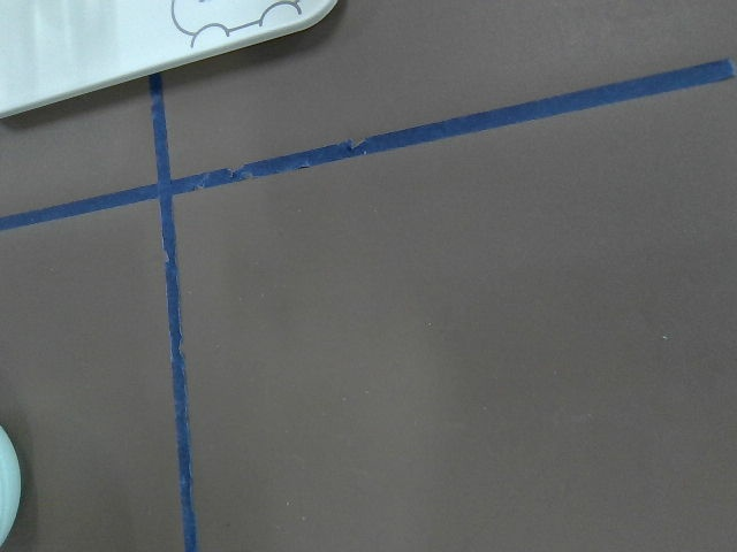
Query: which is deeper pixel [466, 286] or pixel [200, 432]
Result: pixel [200, 432]
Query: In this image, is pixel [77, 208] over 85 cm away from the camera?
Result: no
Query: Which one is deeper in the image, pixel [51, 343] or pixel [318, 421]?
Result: pixel [51, 343]
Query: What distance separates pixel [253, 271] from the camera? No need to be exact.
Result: 33 cm
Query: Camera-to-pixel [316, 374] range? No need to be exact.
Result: 31 cm
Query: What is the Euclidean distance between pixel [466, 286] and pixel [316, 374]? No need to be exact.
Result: 10 cm
